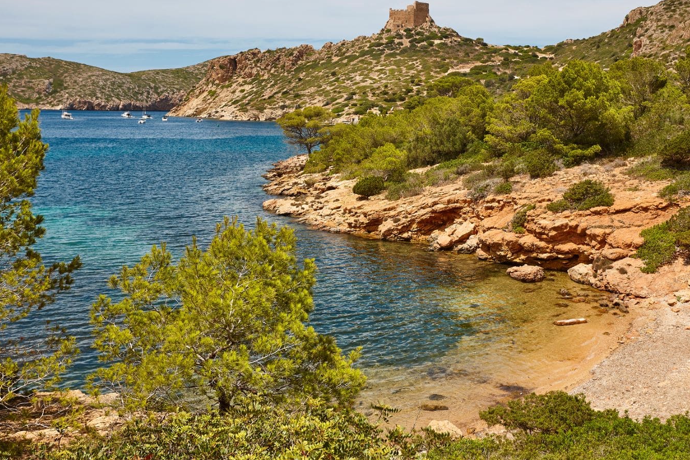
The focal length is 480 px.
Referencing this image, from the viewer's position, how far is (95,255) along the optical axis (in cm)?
3150

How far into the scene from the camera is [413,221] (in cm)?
3618

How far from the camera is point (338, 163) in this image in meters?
58.2

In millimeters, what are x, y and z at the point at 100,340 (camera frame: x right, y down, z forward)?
(-5255, 2398, 10904)

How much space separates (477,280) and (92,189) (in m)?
45.7

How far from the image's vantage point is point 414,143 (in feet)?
153

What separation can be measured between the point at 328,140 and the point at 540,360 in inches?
2099

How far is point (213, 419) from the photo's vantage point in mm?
7490

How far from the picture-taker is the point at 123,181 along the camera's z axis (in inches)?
2395

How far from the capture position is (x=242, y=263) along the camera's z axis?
12.4 meters

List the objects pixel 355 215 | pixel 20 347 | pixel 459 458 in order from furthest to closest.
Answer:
pixel 355 215 > pixel 20 347 > pixel 459 458

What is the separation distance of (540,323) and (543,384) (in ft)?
16.8

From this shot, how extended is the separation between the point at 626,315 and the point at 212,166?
211 ft

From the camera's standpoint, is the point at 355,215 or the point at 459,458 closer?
the point at 459,458

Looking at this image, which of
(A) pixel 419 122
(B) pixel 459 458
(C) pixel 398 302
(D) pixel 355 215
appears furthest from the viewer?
(A) pixel 419 122

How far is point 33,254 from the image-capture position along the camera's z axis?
13012mm

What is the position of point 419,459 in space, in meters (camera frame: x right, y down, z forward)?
(1.01, 3.09, 6.40)

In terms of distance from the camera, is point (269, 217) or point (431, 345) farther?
point (269, 217)

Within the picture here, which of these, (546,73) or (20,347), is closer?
(20,347)

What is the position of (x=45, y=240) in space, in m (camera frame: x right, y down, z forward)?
(-20.22, 0.74, 34.61)

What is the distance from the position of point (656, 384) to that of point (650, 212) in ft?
47.1

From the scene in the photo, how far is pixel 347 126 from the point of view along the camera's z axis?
6269cm

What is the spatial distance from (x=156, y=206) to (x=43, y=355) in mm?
29965
